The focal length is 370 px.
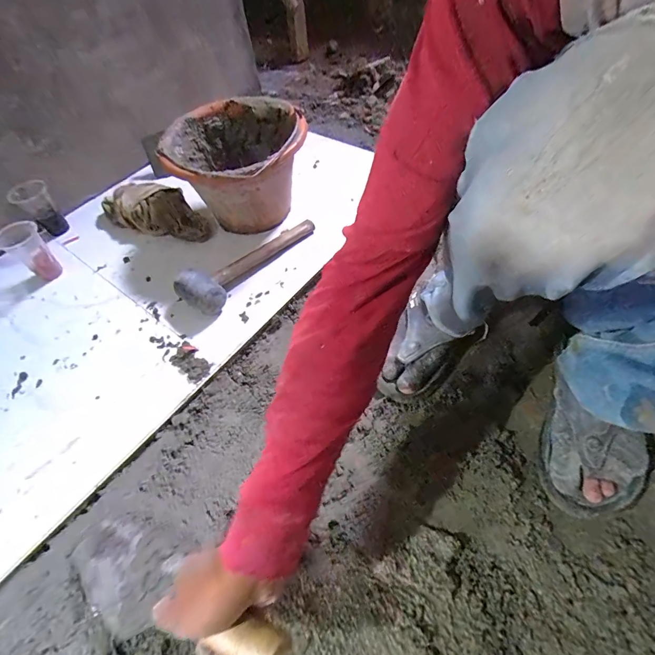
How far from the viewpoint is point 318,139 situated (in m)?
0.87

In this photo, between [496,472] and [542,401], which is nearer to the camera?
[496,472]

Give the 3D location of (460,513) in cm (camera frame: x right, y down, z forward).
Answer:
(15.6, 21.8, 43.1)

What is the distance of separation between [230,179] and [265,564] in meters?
0.50

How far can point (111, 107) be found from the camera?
80.5 centimetres

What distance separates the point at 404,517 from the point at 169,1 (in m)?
0.91

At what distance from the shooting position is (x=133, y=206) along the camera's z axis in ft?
2.42

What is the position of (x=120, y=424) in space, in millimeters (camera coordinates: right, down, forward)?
(-294, 138, 521)

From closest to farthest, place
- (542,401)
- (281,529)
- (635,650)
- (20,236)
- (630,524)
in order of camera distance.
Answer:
(281,529) < (635,650) < (630,524) < (542,401) < (20,236)

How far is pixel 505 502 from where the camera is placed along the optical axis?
0.43m

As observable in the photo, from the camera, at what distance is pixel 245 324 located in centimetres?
60.3

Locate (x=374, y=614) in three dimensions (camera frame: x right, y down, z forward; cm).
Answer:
(4.9, 29.7, 38.0)

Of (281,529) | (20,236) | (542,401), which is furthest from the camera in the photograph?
(20,236)

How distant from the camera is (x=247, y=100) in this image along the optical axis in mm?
692

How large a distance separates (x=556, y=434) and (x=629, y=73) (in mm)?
419

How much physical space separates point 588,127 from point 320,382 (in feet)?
0.72

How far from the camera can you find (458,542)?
0.41 meters

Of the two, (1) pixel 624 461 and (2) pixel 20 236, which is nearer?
(1) pixel 624 461

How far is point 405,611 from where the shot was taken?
37.7cm

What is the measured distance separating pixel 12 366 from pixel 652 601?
88.8cm

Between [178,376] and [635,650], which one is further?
[178,376]

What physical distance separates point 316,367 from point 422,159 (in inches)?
6.43

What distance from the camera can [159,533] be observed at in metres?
0.44
